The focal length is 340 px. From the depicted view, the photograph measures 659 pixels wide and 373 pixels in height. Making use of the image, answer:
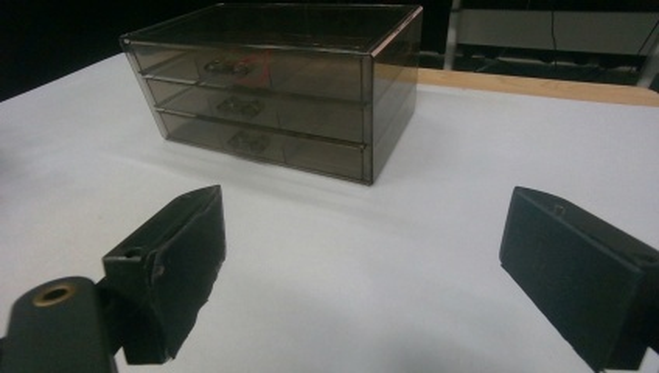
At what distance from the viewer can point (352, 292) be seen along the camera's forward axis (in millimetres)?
198

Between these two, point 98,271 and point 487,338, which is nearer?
point 487,338

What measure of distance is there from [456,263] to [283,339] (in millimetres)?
111

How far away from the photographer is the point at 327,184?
10.85 inches

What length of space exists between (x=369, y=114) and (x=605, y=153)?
20.5 centimetres

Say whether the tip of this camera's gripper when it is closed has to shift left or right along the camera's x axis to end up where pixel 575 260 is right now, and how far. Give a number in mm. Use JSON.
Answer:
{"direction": "right", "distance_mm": 45}

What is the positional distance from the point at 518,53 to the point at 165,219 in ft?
7.140

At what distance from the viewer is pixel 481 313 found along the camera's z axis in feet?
0.592

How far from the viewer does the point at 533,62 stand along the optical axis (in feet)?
6.001

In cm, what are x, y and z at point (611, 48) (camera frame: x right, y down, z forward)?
(112.7, -54.7, 133.8)

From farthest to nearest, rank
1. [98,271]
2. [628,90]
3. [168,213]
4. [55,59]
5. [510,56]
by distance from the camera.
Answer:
[510,56] → [55,59] → [628,90] → [98,271] → [168,213]

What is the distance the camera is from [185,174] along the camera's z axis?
30.4 centimetres

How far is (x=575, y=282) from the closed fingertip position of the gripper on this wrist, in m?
0.061

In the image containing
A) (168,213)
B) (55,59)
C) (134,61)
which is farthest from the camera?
(55,59)

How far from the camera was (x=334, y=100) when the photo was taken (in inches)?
9.25

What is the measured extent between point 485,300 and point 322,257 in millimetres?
98

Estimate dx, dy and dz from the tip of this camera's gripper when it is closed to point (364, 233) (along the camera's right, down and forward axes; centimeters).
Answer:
(1.5, 2.6, 11.9)

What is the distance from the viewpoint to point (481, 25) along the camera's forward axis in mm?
1511

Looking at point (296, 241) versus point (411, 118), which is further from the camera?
point (411, 118)

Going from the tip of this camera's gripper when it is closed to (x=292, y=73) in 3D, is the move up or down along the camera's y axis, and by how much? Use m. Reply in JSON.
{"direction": "up", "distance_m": 0.086}

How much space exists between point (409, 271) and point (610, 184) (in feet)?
0.560

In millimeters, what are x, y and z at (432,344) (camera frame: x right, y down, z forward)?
(53, 80, 171)

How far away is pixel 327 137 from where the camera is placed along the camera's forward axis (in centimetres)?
25.8

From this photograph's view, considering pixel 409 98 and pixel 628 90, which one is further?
pixel 628 90

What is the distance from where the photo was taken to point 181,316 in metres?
0.070

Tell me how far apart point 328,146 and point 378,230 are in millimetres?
76

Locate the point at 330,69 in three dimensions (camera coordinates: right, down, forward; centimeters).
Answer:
(0.1, -7.7, 22.3)
